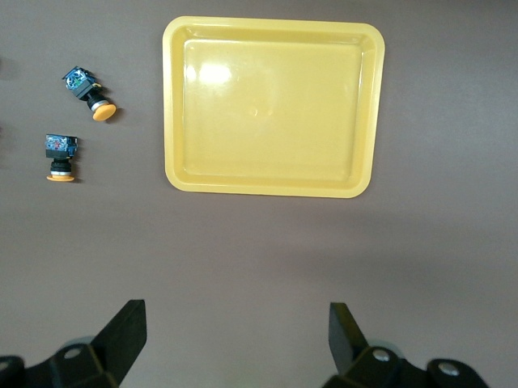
Query: how far is the yellow tray at pixel column 270, row 100 off the gripper line vertically in the hand cam
Result: In the end effector's frame, the yellow tray at pixel column 270, row 100's up/down displacement from the approach line is 17.3 cm up.
Query: Give the horizontal offset in the image from the fingertips to the yellow tray at pixel column 270, row 100.
Result: Measured sideways from the fingers, the position of the yellow tray at pixel column 270, row 100 is 3.0 cm right.
Query: Along the gripper's pointing direction, would the yellow tray at pixel column 270, row 100 lie beyond a 81 cm advance?
Result: No
